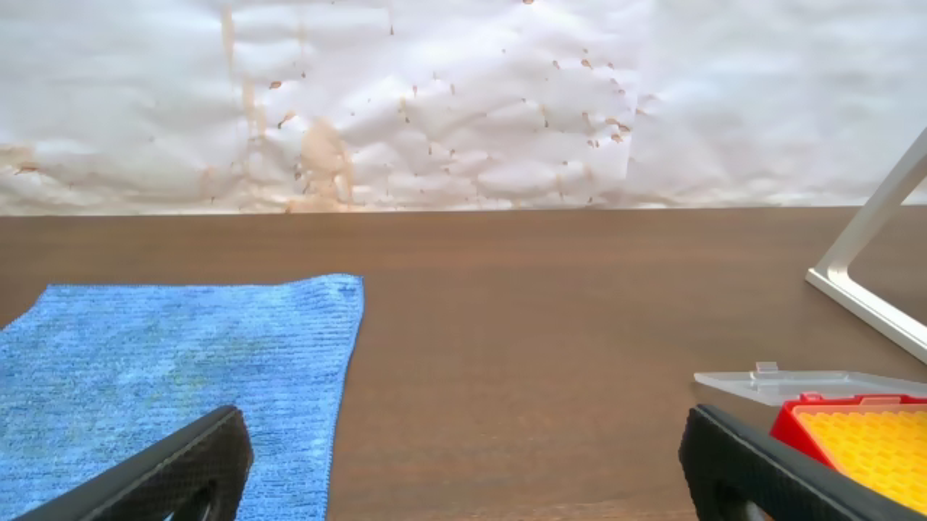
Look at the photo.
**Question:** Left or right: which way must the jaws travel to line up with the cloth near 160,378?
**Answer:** Left.

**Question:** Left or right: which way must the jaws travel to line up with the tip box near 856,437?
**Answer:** Right.

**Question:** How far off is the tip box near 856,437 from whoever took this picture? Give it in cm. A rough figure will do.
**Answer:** 24 cm.

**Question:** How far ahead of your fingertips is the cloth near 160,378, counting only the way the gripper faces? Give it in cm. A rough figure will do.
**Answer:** 18 cm.

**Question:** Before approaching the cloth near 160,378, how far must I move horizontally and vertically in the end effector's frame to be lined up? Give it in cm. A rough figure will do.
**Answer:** Left: 23 cm, down: 16 cm.

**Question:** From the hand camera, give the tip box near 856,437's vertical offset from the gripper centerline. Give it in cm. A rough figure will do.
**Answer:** Down: 11 cm.

